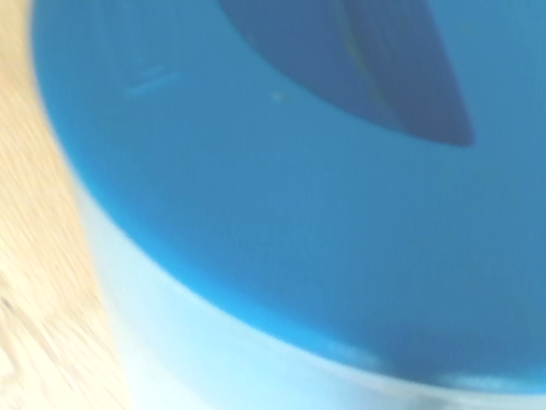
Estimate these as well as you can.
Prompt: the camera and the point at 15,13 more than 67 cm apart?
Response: no

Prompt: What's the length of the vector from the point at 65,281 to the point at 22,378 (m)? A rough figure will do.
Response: about 0.05 m

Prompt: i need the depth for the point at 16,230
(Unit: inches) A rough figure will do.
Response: about 16 in

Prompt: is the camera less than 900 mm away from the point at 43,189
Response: yes

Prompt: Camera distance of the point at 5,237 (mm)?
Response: about 408 mm

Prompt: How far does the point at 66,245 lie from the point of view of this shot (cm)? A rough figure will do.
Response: about 42 cm

